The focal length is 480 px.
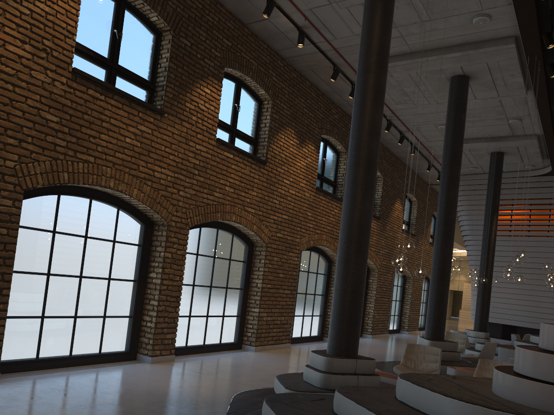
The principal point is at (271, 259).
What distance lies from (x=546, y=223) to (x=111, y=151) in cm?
1441

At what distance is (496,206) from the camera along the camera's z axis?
45.7 ft

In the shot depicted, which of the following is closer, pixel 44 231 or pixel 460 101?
pixel 44 231

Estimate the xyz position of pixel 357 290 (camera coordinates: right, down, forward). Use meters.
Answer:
(1.01, 0.37, 5.63)

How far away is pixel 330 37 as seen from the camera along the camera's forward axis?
29.2 ft

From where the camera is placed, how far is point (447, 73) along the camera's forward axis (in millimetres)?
9531

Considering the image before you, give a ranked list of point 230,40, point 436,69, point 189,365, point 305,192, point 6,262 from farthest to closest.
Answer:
point 305,192 > point 436,69 > point 230,40 > point 189,365 > point 6,262

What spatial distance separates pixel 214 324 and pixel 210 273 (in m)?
1.03

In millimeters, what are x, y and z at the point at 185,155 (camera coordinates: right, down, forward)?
(-1393, -1680, 7761)

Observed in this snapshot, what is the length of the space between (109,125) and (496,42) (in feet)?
22.0

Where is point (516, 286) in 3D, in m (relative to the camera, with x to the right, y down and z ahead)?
(8.33, 0.94, 16.21)

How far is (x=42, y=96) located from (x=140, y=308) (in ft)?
11.2

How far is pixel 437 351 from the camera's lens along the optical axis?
24.1 feet

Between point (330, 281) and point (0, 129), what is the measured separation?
30.9 feet

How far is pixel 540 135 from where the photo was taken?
12.7 m

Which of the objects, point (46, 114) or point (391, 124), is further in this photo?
point (391, 124)

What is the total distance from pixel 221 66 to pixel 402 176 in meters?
10.1

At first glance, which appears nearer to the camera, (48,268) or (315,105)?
(48,268)

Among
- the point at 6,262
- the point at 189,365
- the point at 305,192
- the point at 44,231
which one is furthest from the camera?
the point at 305,192

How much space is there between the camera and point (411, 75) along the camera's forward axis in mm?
9795

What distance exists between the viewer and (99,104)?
635 centimetres

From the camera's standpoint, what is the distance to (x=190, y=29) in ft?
25.1

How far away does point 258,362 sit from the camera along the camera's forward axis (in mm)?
8607
